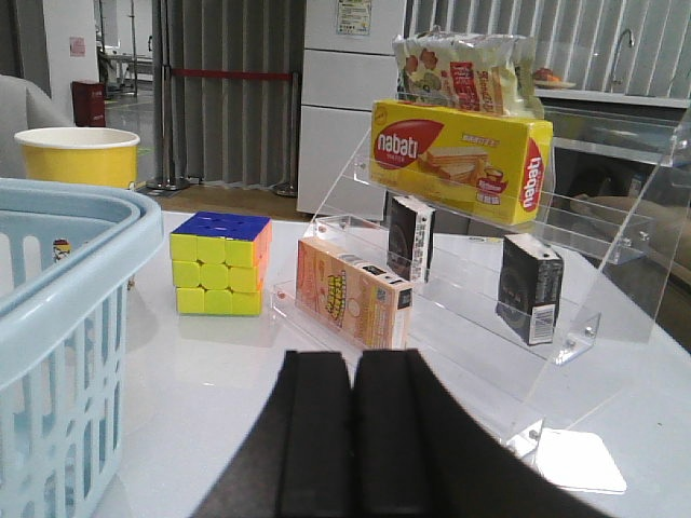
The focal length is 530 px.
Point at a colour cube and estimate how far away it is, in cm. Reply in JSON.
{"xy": [219, 250], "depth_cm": 55.5}
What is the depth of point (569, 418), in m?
0.46
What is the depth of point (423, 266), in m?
0.51
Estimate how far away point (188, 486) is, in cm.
35.7
